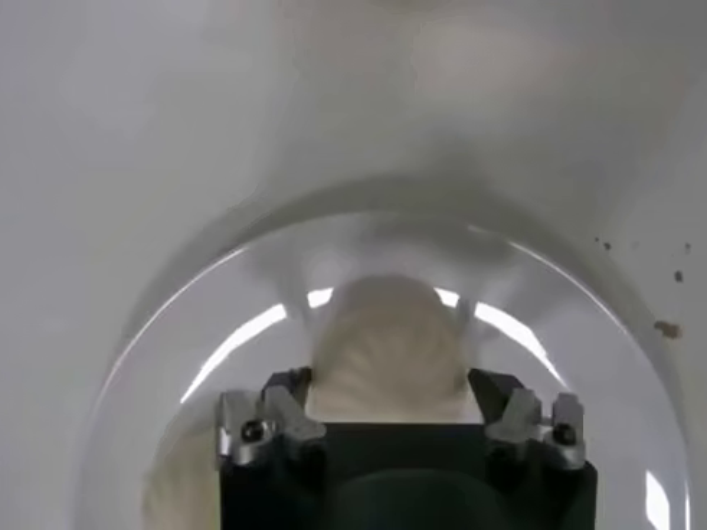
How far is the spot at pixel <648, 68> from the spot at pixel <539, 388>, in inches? ~7.2 inches
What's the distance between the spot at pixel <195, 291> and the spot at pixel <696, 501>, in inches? ~11.8 inches
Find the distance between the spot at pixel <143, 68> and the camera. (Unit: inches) ~10.3 inches
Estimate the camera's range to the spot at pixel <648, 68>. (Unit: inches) ~10.0 inches
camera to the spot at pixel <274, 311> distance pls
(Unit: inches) ~9.8 inches
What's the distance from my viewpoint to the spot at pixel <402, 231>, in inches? ~9.3 inches
